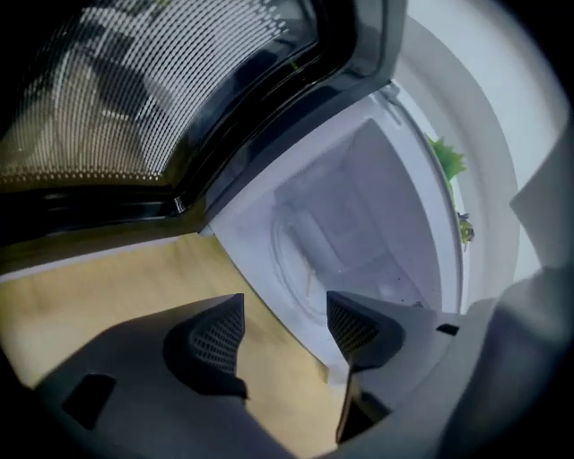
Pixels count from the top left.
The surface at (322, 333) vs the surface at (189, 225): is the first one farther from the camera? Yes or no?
yes
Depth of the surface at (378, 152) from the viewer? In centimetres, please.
10.8 centimetres
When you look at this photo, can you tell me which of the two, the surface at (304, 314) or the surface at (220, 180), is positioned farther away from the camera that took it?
the surface at (304, 314)
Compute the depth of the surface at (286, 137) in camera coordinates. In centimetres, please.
8.5 centimetres
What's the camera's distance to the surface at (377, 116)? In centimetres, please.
8.1 centimetres
